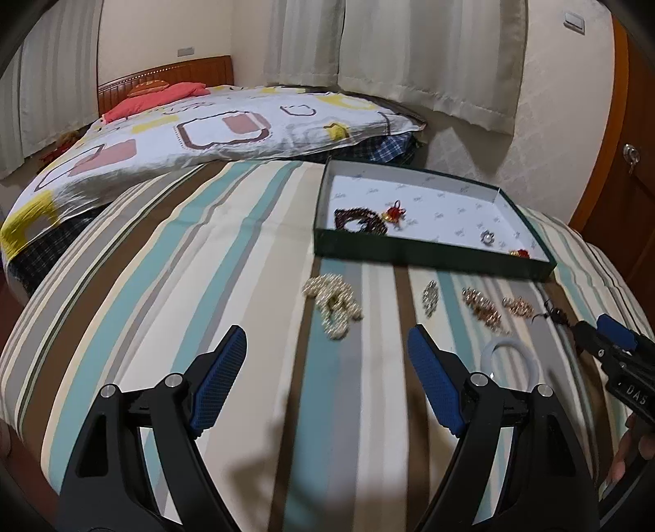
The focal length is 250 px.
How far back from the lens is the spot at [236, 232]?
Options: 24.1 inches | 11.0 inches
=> 11.0 inches
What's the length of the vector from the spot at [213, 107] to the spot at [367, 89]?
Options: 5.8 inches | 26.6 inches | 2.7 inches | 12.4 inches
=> 26.6 inches
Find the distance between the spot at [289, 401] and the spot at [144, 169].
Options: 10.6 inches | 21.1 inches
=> 21.1 inches
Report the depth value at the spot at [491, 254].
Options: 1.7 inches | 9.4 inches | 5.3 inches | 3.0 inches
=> 9.4 inches
